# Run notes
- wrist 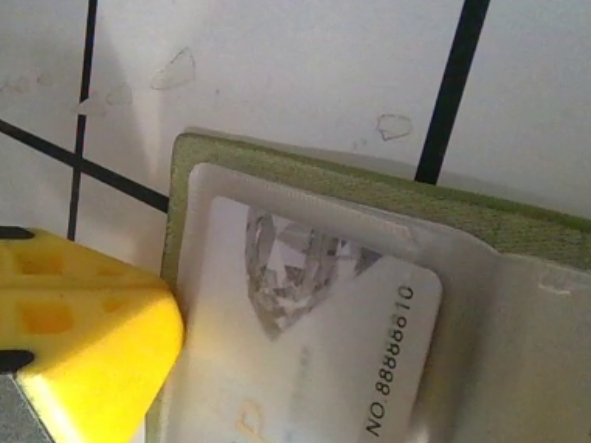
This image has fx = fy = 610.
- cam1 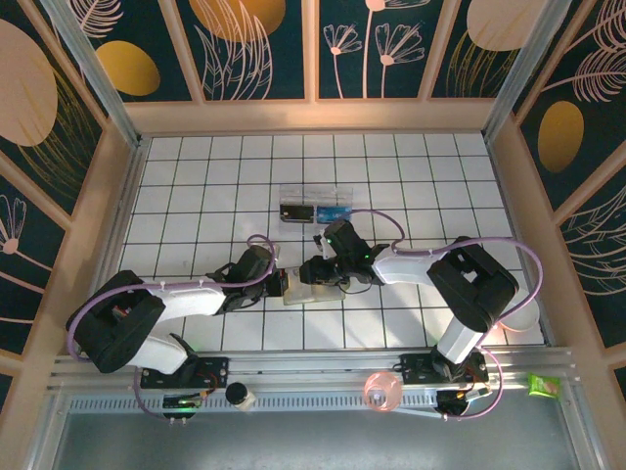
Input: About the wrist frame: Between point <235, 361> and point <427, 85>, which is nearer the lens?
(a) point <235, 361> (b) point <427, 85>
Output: (b) point <427, 85>
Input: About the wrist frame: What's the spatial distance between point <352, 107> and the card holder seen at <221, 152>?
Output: 3.2 cm
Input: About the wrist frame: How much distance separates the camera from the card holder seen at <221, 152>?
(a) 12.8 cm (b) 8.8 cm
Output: (a) 12.8 cm
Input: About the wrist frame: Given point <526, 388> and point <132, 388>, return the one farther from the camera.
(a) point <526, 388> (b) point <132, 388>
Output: (b) point <132, 388>
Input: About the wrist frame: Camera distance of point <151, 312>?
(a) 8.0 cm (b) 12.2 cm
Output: (b) 12.2 cm
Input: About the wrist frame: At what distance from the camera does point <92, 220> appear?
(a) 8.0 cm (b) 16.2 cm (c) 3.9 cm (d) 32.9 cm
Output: (b) 16.2 cm
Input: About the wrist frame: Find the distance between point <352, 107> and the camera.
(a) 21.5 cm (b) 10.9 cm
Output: (b) 10.9 cm
